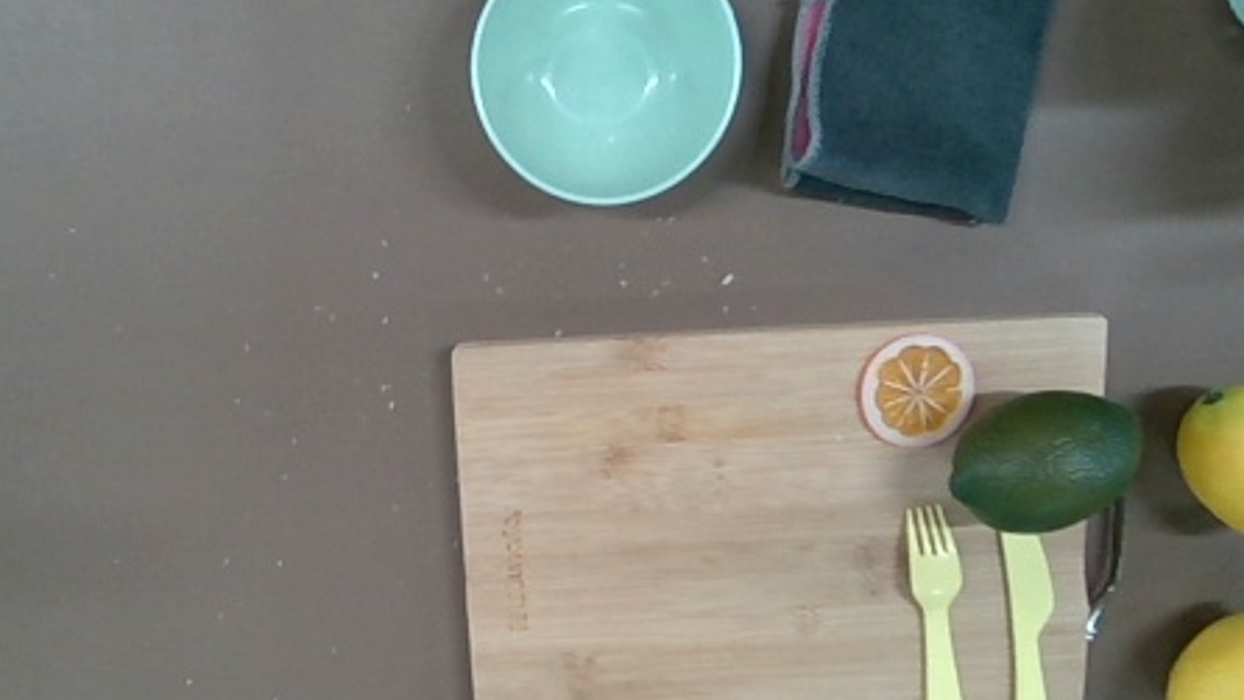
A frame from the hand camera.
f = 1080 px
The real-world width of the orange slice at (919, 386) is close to 6 cm.
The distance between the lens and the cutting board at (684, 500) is 56 cm.
